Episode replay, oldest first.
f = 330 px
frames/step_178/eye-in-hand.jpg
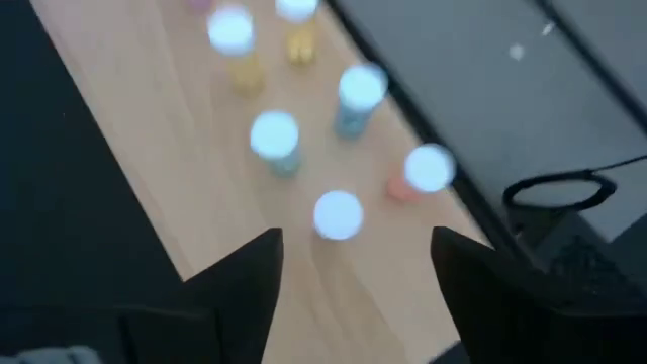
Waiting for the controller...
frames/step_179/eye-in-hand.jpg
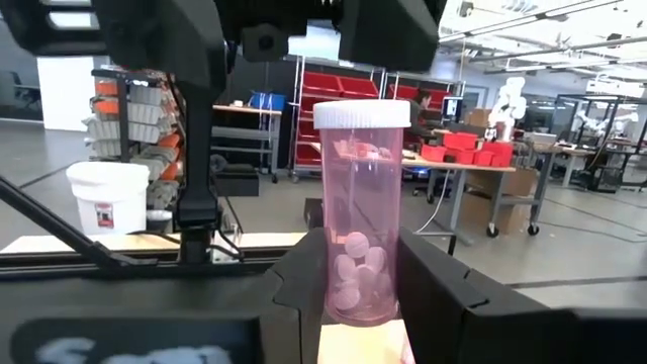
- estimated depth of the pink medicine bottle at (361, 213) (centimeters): 9.0
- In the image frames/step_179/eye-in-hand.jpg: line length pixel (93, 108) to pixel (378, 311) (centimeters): 278.7
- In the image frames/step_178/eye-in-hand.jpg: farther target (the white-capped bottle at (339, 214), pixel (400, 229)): pixel (400, 229)
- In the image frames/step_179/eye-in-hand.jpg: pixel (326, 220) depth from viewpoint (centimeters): 9.6
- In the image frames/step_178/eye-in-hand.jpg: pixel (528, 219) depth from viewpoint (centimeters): 67.2
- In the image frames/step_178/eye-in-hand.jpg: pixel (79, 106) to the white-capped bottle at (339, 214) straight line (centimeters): 25.9
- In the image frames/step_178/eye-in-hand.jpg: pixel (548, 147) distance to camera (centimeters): 121.8
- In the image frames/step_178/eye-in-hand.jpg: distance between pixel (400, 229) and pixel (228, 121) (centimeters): 15.0
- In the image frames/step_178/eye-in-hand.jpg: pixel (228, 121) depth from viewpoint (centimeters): 24.5
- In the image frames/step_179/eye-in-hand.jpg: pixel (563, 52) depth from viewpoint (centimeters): 489.4
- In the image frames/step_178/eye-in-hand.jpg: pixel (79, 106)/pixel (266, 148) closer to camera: pixel (266, 148)
